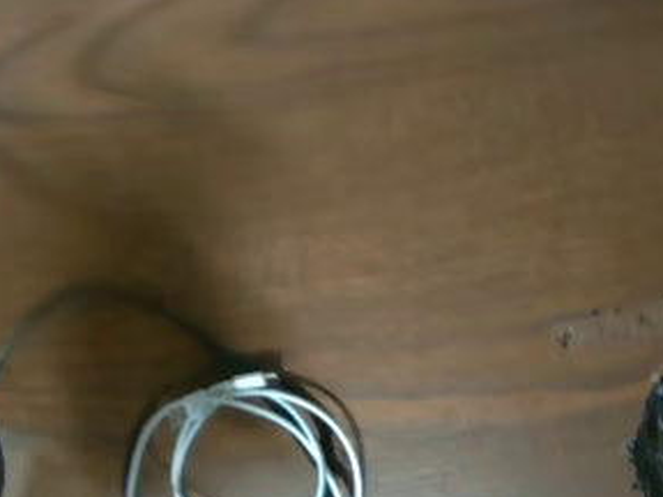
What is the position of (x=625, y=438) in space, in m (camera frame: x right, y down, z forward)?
(0.145, 0.093, 0.380)

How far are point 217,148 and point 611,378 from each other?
24.9cm

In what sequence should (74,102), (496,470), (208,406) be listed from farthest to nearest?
1. (74,102)
2. (208,406)
3. (496,470)

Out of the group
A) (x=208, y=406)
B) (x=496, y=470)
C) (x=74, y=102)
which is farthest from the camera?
(x=74, y=102)

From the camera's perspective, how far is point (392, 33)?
42.7 cm

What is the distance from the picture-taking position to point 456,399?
0.398 metres

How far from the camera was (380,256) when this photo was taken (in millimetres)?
415

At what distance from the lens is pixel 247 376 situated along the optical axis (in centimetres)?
41.7

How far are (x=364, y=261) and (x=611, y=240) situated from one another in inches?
5.07

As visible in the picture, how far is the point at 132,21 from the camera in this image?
46.4 centimetres

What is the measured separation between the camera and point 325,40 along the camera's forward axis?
43.5 centimetres

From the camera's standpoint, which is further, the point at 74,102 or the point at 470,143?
the point at 74,102

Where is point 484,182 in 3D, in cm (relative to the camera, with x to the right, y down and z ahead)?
(8.3, -3.6, 40.7)

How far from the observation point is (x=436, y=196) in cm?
41.2

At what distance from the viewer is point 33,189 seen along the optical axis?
0.465 metres

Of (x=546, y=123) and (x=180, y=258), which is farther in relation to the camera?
(x=180, y=258)

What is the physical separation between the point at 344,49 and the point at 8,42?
22.9cm

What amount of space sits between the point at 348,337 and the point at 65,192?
20.0cm

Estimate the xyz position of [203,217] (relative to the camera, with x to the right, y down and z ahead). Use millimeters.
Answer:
(-76, -19, 439)

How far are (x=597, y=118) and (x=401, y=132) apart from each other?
104 mm

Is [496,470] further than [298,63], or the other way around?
[298,63]

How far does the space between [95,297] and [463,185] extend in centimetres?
22.7

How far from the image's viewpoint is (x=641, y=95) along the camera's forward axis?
1.297ft
